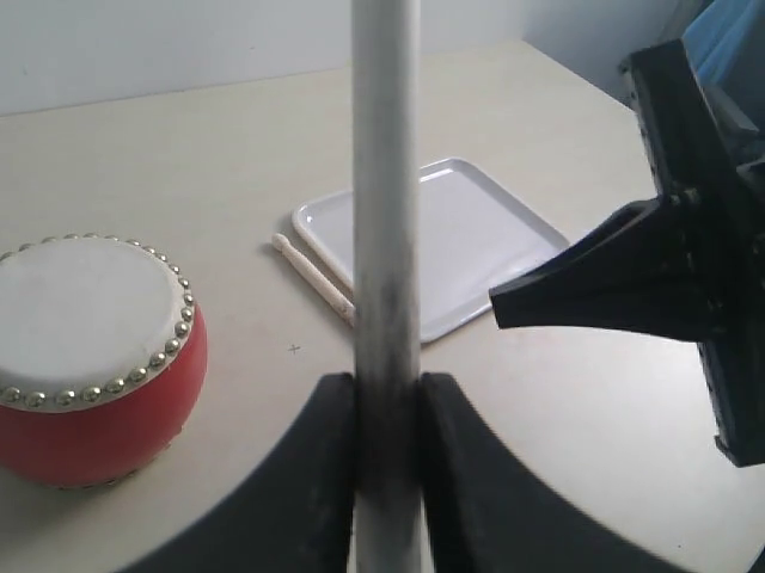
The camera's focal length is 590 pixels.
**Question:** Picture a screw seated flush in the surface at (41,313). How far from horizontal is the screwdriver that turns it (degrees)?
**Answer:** 90

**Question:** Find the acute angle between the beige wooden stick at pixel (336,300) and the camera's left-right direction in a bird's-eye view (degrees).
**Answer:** 46

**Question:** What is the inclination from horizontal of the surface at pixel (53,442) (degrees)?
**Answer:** 81

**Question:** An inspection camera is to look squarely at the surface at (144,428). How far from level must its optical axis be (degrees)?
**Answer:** 3

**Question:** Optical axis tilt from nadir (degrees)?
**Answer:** 46

